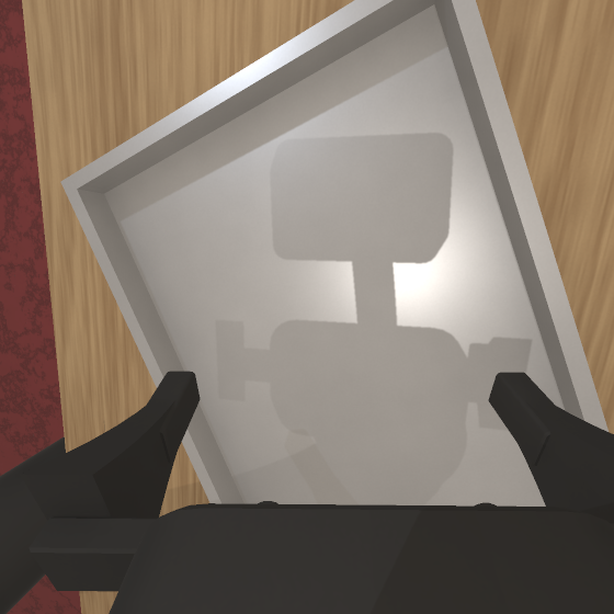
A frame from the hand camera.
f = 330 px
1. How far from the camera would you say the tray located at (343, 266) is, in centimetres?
12.9 cm
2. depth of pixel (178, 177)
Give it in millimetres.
136 mm
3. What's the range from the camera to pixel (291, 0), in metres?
0.118 m
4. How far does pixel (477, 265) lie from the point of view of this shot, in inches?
4.7 in
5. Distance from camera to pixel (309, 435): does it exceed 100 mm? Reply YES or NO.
YES
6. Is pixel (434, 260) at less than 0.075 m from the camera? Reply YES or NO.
NO
